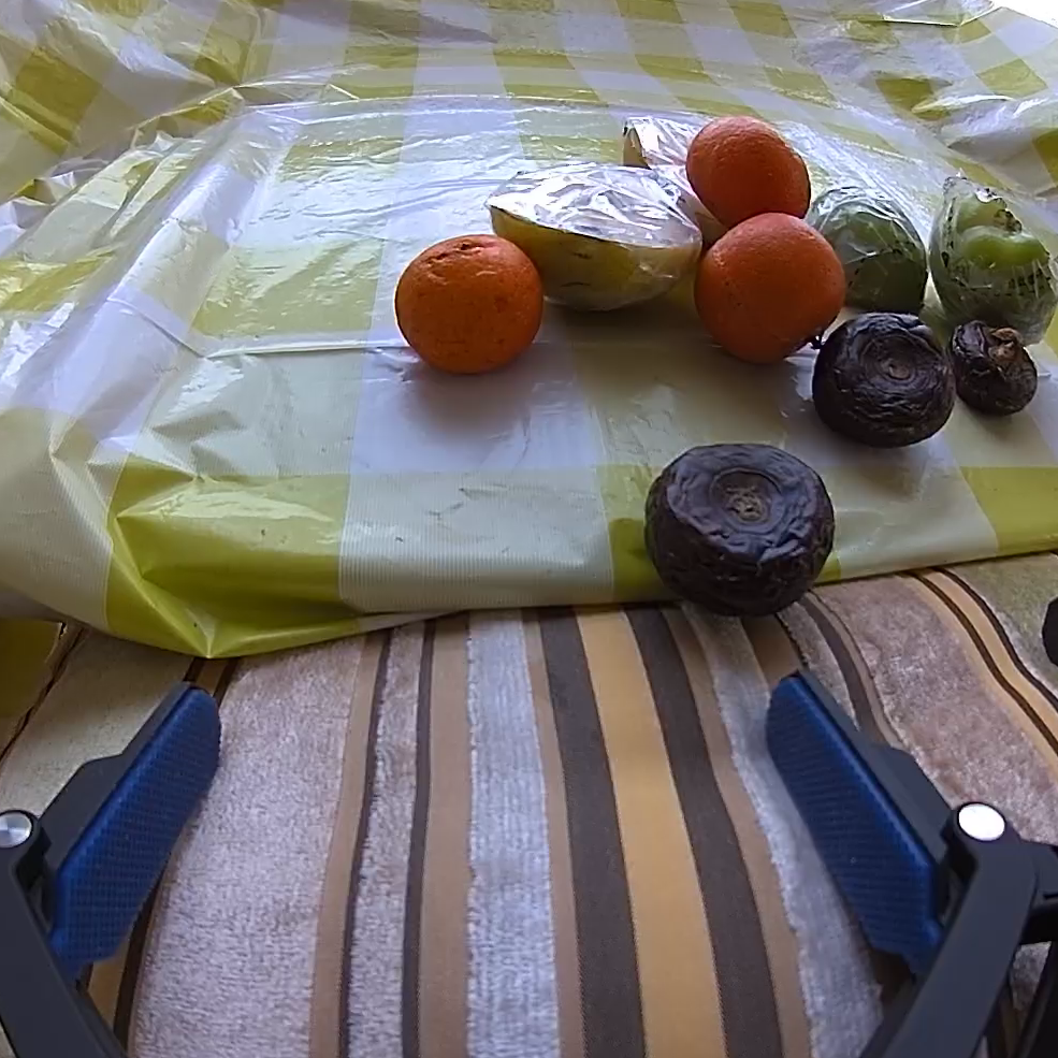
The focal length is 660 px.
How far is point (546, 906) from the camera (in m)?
0.084
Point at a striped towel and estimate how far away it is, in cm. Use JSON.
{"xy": [494, 908], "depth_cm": 8.4}
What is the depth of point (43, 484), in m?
0.118
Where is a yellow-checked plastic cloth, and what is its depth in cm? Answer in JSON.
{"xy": [112, 379], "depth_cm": 14.6}
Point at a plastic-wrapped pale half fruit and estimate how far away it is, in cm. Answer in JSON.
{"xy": [607, 234], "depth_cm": 16.2}
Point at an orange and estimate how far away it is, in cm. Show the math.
Position in the image: (470, 302)
Edges: (399, 328), (539, 281)
Size in pixels = sqrt((539 - 399)**2 + (328 - 281)**2) = 148 px
Actual size ~ 3.7 cm
Depth = focal length * actual size / size in pixels = 660 * 3.7 / 148 = 16.5 cm
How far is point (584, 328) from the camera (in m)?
0.188
